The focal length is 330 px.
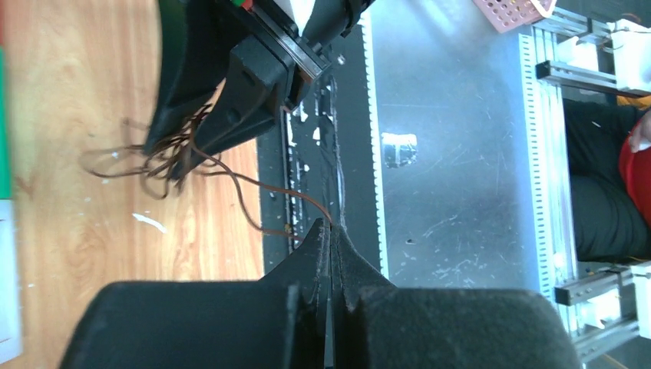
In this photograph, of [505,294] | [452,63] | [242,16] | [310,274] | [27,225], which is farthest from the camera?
[452,63]

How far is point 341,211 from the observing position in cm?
41.8

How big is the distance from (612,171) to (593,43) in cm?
30.7

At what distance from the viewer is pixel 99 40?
312 mm

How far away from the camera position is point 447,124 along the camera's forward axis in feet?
1.685

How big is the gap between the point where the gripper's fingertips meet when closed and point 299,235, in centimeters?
25.2

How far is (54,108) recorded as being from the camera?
0.294 meters

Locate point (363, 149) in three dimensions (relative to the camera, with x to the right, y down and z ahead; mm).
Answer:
(42, -51, 439)

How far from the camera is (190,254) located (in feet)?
1.111

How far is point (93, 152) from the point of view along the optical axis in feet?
1.001

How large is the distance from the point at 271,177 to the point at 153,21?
20.0cm

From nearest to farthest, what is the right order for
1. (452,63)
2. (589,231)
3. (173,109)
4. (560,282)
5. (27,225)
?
(173,109) < (27,225) < (452,63) < (560,282) < (589,231)

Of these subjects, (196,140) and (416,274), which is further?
(416,274)

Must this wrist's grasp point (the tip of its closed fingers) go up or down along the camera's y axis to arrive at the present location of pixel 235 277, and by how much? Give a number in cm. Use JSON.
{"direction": "down", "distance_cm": 7.9}

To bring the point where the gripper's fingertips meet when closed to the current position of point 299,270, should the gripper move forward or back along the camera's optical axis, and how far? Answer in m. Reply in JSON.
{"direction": "back", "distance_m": 0.060}

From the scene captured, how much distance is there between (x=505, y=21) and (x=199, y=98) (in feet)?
1.858

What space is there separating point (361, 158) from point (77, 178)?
305 millimetres

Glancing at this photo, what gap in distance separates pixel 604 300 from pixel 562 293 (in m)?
0.161

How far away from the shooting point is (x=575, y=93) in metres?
0.739

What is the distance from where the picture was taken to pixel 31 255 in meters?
0.281

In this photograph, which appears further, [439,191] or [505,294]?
[439,191]

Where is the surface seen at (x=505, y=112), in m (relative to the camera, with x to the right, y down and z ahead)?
(0.308, -0.133, 0.581)

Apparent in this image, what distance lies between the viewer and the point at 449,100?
519 millimetres

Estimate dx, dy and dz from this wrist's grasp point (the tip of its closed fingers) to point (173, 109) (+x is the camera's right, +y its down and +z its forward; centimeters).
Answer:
(-8.8, -6.2, 3.4)

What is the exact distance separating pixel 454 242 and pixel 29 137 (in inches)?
20.38

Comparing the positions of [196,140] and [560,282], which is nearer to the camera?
[196,140]

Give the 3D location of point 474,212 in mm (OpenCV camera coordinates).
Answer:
(228, 39, 528)
